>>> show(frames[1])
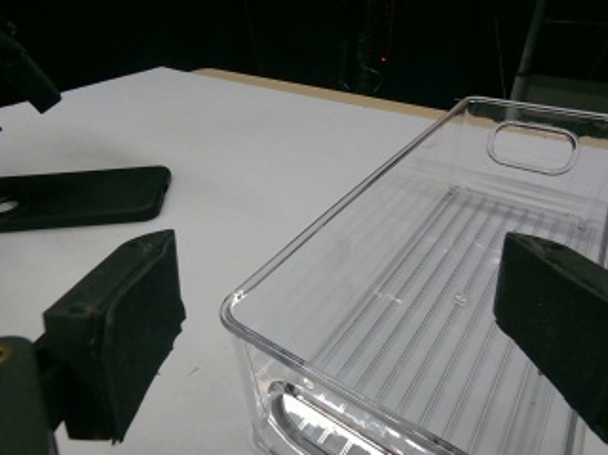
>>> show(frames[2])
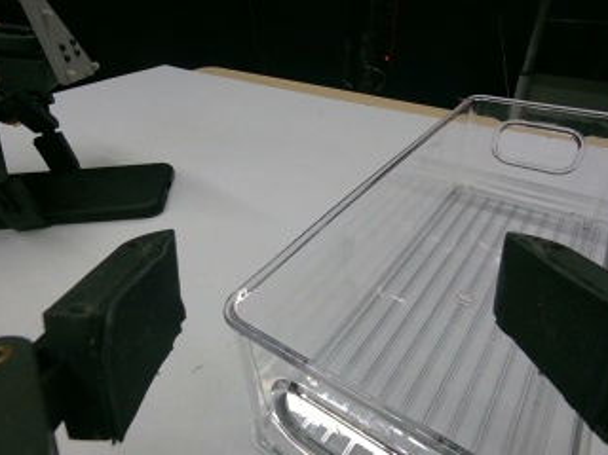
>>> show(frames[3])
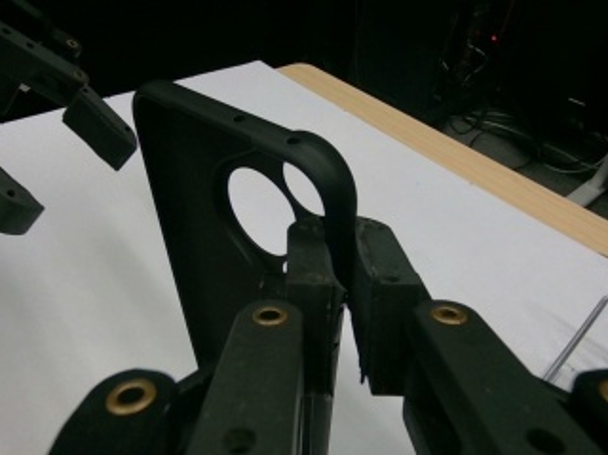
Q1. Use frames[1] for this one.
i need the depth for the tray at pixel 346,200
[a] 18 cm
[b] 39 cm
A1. [a]

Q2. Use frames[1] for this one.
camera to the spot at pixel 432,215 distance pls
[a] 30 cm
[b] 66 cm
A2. [a]

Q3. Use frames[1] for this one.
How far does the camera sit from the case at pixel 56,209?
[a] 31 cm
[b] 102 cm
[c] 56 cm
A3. [a]

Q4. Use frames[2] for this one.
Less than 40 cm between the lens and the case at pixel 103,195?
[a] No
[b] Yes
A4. [b]

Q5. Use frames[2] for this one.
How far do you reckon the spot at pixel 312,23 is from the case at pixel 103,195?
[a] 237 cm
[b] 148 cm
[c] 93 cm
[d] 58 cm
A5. [b]

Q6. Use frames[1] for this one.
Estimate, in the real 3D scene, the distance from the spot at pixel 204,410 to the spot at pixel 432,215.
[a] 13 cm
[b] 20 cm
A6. [b]

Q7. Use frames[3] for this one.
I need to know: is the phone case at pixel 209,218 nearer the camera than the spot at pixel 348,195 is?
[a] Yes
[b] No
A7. [b]

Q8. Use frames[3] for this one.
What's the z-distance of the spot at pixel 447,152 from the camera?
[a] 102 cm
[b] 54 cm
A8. [b]

